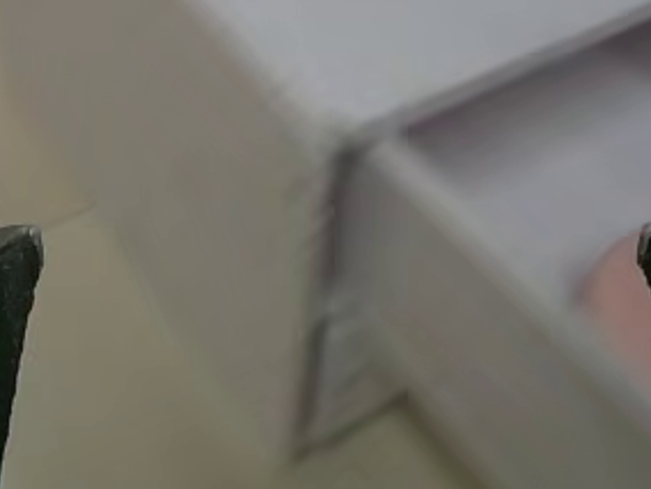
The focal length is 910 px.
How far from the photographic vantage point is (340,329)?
0.212m

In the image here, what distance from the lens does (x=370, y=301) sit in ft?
0.660

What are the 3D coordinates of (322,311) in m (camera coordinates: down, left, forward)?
(0.015, 0.001, 0.203)

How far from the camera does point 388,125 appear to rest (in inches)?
6.73

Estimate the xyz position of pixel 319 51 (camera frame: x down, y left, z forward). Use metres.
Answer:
(-0.038, 0.001, 0.175)

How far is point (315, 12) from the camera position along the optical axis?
0.184 metres

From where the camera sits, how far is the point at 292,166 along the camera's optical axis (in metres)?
0.177

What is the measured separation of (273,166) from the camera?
0.602ft

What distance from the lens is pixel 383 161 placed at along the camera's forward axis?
17.0 cm

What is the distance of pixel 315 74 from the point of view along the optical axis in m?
0.171

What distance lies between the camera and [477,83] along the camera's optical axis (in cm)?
17.8
